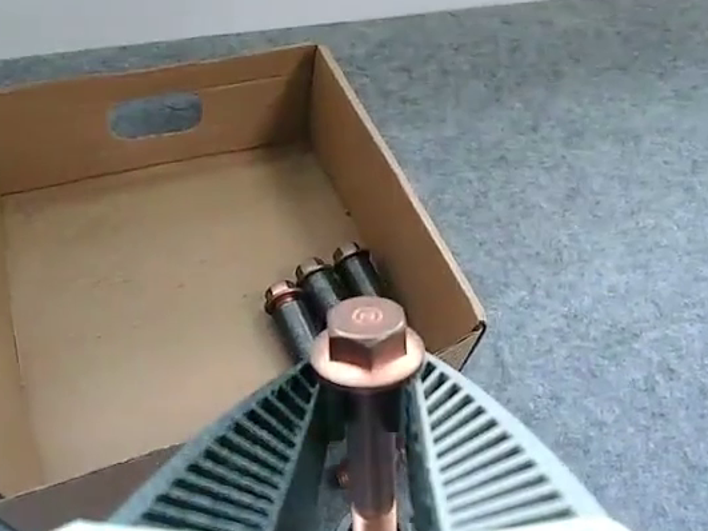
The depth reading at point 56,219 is 0.323 meters.
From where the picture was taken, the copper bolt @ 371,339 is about 0.105 meters away.
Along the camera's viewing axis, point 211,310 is 0.303 meters out.
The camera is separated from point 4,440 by 0.216 meters.
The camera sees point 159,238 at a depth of 0.324 meters.
